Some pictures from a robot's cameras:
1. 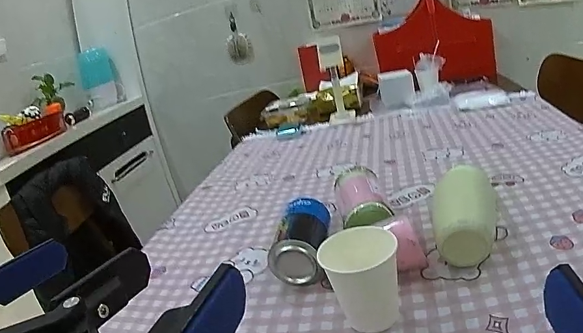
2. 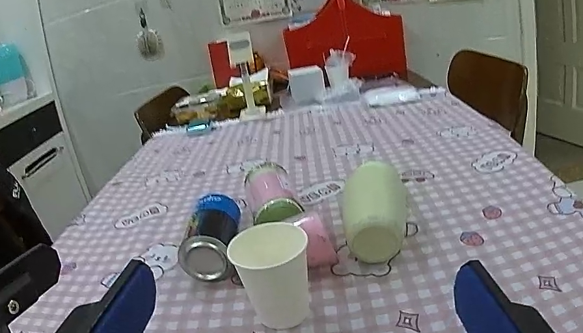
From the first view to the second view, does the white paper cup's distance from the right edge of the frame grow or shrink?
grow
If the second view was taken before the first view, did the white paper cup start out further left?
yes
